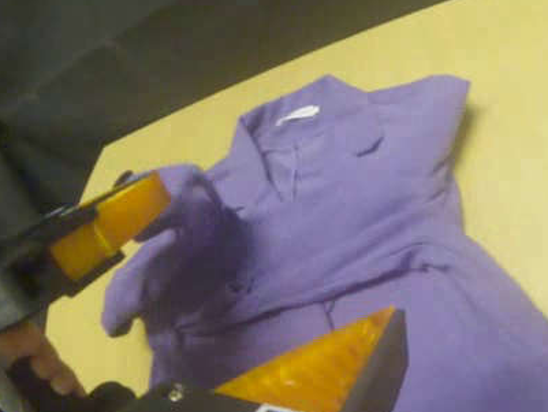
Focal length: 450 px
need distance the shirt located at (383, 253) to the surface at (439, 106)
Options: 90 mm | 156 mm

156 mm

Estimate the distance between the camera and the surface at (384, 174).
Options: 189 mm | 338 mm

338 mm

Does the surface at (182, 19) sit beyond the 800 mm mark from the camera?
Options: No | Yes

No

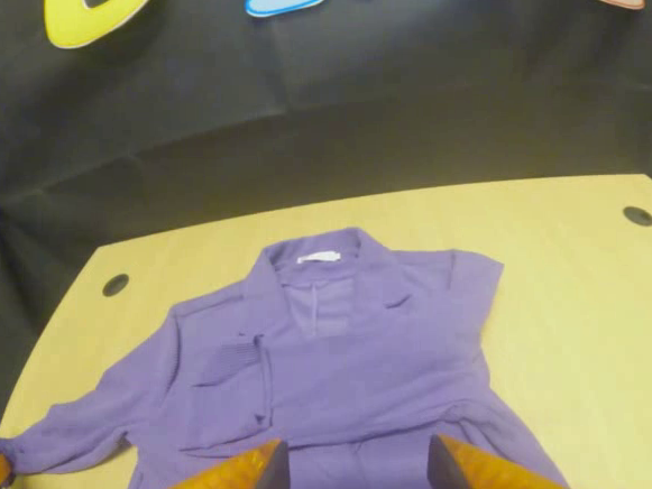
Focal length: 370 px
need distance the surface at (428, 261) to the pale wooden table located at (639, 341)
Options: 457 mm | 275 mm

275 mm

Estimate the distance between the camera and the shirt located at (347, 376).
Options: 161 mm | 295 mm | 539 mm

295 mm

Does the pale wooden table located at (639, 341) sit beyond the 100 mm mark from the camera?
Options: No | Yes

Yes

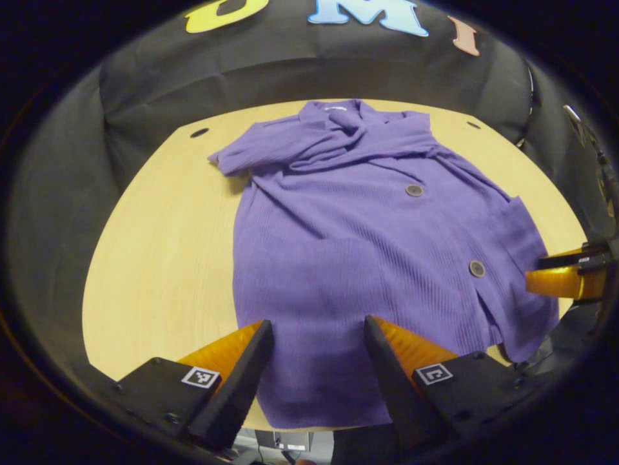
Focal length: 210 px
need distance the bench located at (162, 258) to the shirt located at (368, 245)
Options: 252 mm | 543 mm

252 mm

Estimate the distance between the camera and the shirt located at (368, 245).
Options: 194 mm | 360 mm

194 mm

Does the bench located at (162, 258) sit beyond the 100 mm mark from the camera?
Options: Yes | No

Yes

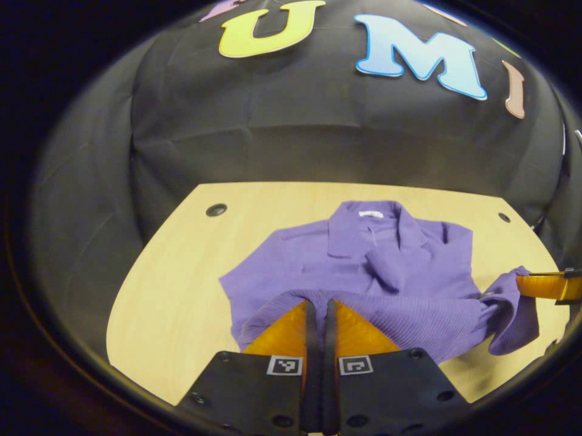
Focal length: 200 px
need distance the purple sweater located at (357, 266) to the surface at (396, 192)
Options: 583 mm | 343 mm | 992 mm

343 mm

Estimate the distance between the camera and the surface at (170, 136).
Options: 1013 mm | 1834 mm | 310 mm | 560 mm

560 mm

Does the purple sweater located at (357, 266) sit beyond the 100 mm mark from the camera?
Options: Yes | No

Yes

